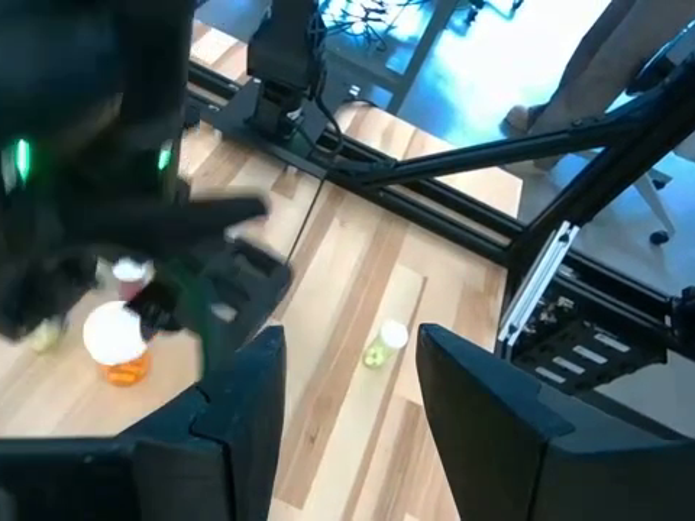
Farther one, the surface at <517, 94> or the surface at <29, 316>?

the surface at <517, 94>

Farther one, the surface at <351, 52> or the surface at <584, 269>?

the surface at <351, 52>

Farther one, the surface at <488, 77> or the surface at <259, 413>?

the surface at <488, 77>

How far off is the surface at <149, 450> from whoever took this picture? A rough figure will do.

37 mm

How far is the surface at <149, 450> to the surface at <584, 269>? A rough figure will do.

685 mm

